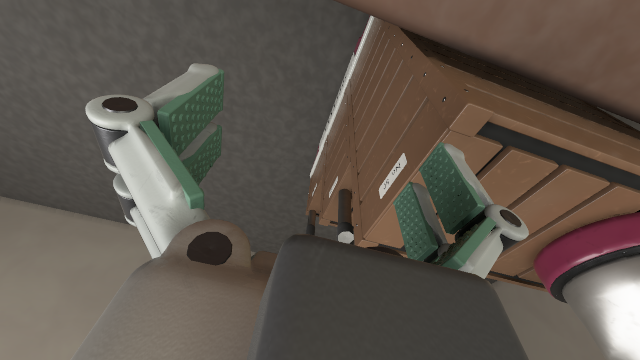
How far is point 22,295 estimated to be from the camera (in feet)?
4.661

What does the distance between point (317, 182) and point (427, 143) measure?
2.371 feet

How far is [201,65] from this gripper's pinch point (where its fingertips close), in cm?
7.0

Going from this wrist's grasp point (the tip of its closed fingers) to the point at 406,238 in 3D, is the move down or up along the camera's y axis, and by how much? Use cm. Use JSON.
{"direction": "down", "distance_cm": 5.1}

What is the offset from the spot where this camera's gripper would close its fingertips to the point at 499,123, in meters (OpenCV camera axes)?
(0.170, -0.036, 0.095)

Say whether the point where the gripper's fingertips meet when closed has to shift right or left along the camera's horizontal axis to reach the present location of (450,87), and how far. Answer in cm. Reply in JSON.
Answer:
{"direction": "right", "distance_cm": 13.2}

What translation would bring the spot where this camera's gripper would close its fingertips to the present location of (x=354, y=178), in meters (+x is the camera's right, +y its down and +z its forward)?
(0.068, 0.015, 0.351)

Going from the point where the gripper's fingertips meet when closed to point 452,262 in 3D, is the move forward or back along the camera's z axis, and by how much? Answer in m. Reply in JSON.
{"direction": "back", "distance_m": 0.065}

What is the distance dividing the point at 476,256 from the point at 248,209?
170.2cm

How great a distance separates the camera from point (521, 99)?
0.320m

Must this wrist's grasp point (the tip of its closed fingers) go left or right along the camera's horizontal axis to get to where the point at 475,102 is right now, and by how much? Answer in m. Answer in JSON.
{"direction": "right", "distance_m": 0.140}

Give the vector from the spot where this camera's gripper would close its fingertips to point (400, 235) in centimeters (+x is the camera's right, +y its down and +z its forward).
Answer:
(11.6, 10.0, 21.8)

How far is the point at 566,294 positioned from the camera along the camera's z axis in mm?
327

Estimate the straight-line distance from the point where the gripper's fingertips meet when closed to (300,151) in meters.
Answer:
1.191

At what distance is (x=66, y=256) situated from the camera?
1.621 m

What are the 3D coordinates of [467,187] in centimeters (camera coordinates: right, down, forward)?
(6.2, 0.3, 10.1)

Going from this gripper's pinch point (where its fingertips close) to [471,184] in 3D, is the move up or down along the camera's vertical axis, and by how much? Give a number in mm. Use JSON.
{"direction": "down", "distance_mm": 20}

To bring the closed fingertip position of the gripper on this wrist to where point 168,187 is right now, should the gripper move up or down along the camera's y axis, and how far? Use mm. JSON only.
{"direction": "down", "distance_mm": 20}

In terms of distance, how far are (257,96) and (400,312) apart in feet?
3.948

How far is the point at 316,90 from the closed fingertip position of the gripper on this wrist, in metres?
1.023
